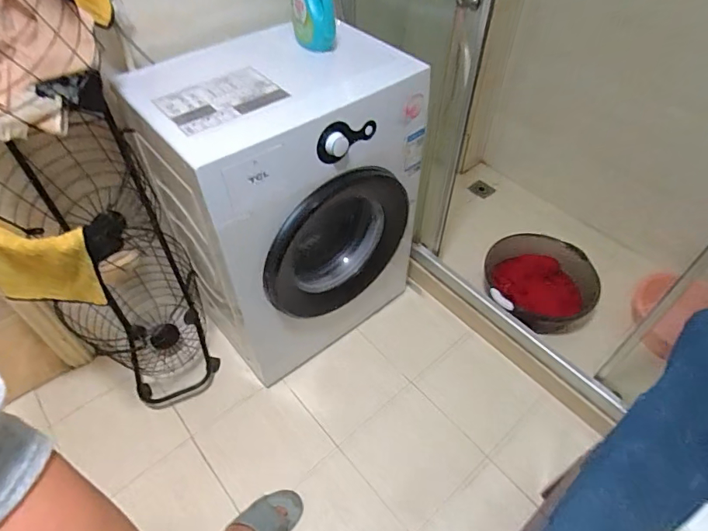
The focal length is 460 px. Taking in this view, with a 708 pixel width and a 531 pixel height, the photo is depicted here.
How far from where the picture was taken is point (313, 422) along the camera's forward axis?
1.385 m

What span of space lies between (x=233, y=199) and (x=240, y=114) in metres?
0.173

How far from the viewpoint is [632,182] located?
1.790 meters

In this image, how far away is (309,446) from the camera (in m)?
1.337

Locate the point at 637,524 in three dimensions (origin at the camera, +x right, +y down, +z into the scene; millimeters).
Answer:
(294, 269, 474)

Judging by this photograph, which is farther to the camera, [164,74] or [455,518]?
[455,518]

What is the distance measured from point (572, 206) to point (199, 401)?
1.651 m

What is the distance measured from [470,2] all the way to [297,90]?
1.372ft

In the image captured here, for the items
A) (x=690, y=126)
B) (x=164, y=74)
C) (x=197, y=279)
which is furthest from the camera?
(x=690, y=126)

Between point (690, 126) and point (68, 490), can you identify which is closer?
point (68, 490)

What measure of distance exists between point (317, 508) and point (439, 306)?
0.749 meters

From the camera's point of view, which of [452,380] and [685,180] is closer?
[452,380]

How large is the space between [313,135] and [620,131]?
1.431 metres

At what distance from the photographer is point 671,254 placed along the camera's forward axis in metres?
1.755

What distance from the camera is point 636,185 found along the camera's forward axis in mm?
1787

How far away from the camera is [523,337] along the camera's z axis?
4.797 ft

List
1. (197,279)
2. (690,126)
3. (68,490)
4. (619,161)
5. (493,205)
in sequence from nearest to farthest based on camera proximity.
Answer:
(68,490), (197,279), (690,126), (619,161), (493,205)

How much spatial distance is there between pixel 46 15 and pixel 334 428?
3.953 feet

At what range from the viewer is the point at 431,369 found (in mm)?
1495

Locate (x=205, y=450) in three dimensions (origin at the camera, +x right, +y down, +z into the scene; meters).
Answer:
(-0.430, 0.535, 1.330)

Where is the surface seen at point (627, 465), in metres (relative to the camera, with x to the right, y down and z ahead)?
(0.289, 0.211, 0.482)

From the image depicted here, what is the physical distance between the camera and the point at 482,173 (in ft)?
6.764

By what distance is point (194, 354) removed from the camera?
1478 millimetres
